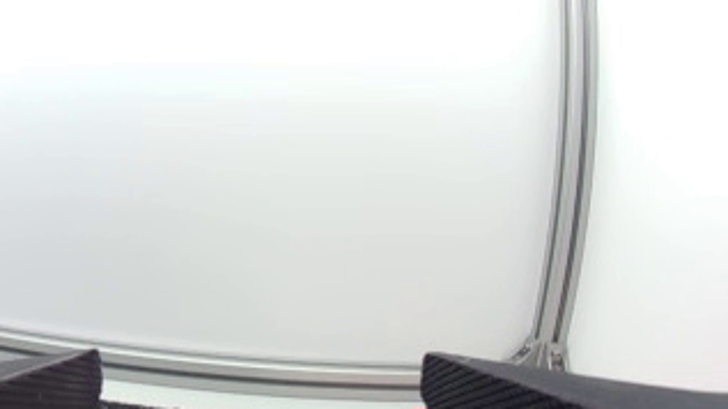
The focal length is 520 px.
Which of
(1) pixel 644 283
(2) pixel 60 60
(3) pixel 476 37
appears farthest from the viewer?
(3) pixel 476 37

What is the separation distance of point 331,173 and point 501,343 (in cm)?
33.0

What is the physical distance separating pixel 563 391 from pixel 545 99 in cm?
65.7

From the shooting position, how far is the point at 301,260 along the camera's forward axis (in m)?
0.634

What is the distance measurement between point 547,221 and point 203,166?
0.456 meters

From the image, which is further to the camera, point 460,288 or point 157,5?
point 460,288

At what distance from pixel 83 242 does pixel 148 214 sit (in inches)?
3.71

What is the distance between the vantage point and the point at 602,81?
61.8 centimetres

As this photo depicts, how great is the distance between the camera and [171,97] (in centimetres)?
58.8

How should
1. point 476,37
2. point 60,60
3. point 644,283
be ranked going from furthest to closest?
point 476,37 > point 60,60 > point 644,283

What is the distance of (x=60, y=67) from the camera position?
0.559m

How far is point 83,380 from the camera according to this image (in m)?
0.095

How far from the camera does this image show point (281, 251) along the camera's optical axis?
2.061ft

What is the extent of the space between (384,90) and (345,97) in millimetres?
49

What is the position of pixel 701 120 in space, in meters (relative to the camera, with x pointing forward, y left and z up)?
(0.437, -0.340, 0.085)

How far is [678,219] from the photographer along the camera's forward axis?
47.0cm

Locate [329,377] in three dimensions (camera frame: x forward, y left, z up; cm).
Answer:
(61.0, 3.8, -21.0)

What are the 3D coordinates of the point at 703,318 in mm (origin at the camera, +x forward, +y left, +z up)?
(414, -331, -100)

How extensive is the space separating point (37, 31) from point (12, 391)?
65.0 centimetres

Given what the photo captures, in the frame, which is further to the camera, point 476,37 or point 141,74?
point 476,37

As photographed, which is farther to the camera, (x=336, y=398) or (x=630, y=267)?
(x=336, y=398)

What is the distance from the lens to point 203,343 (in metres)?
0.621

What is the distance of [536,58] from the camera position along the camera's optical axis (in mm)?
663
